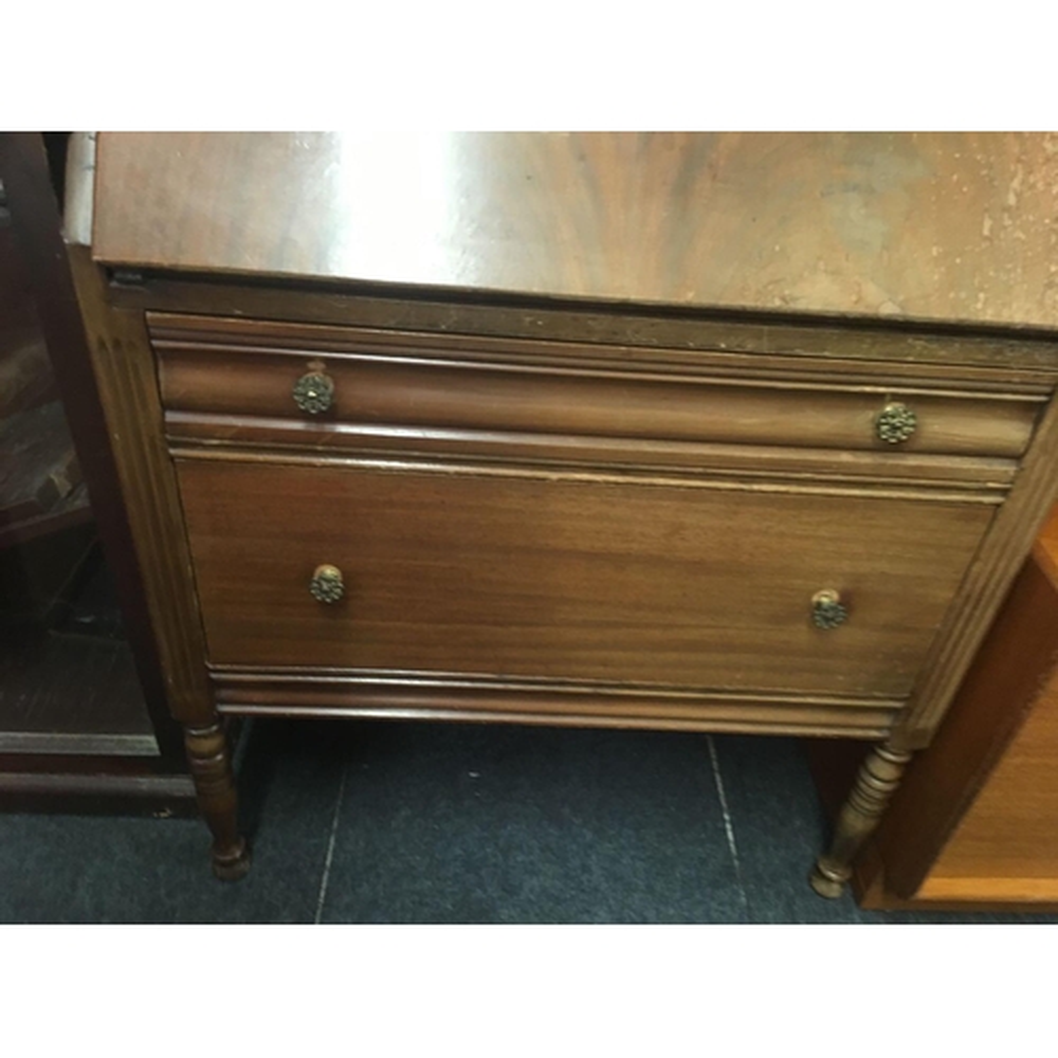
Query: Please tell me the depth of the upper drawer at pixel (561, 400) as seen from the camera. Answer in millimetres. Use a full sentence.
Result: From the lens, the upper drawer at pixel (561, 400) is about 1178 millimetres away.
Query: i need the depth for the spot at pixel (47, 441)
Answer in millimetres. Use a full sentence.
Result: Looking through the camera, the spot at pixel (47, 441) is about 1501 millimetres away.
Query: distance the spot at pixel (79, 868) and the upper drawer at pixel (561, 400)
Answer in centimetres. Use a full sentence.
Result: Going straight from the spot at pixel (79, 868) to the upper drawer at pixel (561, 400) covers 80.0 centimetres.
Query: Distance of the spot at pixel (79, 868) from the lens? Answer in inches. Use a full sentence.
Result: The spot at pixel (79, 868) lies at roughly 62.6 inches from the camera.
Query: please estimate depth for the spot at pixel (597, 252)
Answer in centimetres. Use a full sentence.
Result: The z-distance from the camera to the spot at pixel (597, 252) is 111.6 centimetres.
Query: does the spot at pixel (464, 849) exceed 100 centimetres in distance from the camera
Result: Yep.
